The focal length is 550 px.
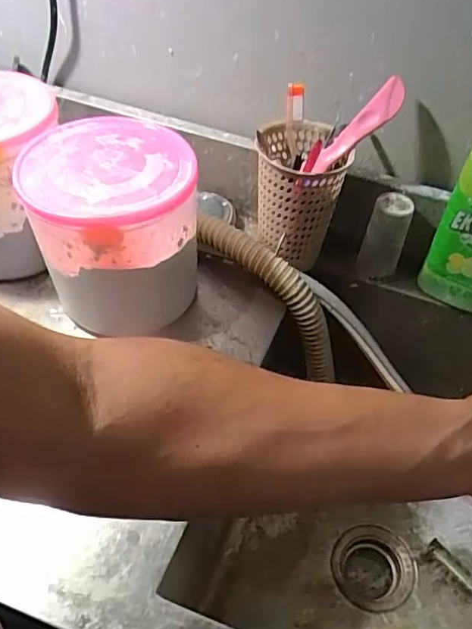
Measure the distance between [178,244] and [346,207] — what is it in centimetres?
24.5

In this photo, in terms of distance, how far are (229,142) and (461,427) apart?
45.7 cm

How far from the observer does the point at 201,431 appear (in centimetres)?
28.1

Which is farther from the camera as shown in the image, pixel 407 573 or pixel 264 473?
pixel 407 573

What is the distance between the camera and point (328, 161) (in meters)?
0.570

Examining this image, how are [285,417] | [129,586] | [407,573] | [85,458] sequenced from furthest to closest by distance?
[407,573] → [129,586] → [285,417] → [85,458]

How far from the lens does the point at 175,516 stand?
0.959ft

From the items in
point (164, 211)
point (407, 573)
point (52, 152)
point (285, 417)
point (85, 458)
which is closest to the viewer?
point (85, 458)

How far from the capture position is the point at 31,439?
0.836ft

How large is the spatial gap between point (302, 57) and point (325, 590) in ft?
2.105

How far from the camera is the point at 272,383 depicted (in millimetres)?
309

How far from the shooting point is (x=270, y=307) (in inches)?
24.27

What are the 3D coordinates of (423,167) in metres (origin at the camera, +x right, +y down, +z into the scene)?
(0.208, -0.163, 0.606)

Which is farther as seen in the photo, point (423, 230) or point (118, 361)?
point (423, 230)

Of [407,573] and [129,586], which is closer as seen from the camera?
[129,586]

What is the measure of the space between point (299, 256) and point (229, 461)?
1.257ft

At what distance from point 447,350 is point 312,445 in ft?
1.430

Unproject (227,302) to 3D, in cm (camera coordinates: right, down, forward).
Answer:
(-0.9, -1.3, 62.2)

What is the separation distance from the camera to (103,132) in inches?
21.59

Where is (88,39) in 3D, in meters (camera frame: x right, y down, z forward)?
(-0.219, -0.408, 0.847)

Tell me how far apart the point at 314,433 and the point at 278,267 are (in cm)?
32.2

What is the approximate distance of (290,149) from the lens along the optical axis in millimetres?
627

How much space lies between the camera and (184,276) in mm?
752
